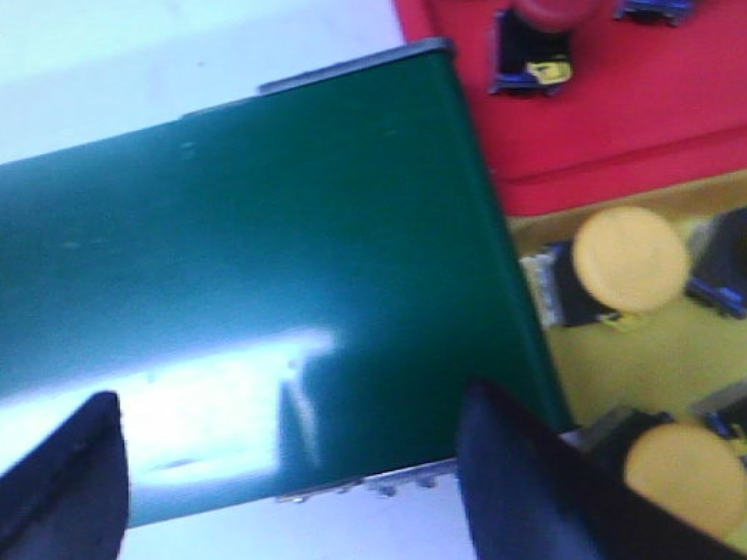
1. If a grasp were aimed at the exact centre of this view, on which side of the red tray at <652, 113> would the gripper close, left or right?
left
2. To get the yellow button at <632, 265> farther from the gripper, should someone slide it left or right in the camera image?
right
